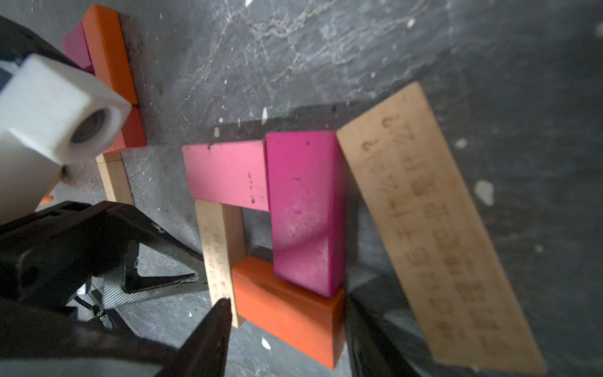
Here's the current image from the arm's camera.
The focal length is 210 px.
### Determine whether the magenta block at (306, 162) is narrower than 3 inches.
yes

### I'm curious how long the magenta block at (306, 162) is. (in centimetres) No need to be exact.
6 centimetres

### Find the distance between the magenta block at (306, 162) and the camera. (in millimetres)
76 millimetres

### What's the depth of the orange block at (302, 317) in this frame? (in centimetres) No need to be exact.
9 centimetres

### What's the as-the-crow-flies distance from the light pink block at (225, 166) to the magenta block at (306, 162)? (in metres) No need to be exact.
0.04 metres

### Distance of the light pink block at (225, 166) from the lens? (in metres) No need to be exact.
0.10 metres

